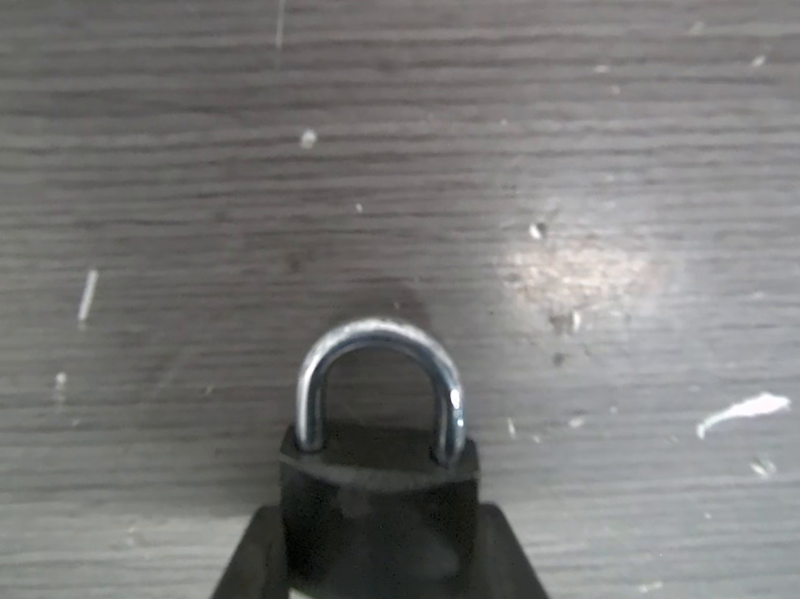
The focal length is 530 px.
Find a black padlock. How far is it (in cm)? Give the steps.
Position in the image: (377, 488)
Edge pixels: (280, 466), (478, 466)
Span in the image = 478 − 280 = 198 px
Real span ≈ 3.2 cm
Depth = focal length × real span / span in the image = 530 × 3.2 / 198 = 8.6 cm
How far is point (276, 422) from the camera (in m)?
0.093
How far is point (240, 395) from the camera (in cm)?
9.1
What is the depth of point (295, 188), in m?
0.077
